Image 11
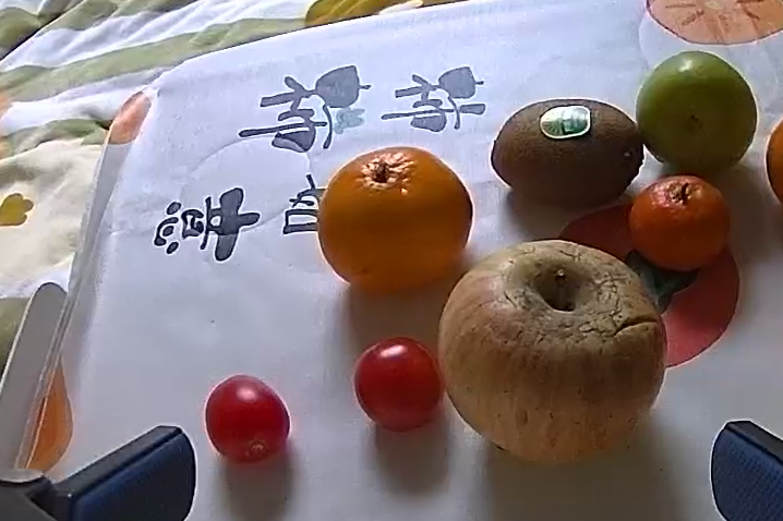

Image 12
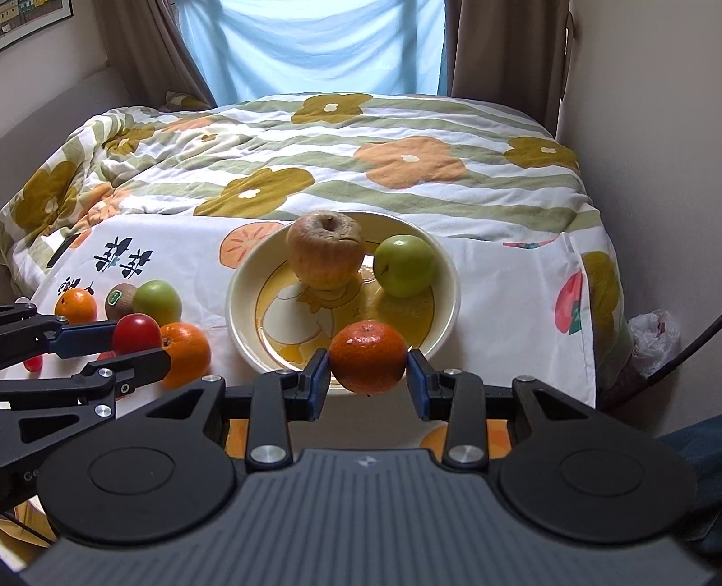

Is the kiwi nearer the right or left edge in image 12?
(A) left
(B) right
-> A
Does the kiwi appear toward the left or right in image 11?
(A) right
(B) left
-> A
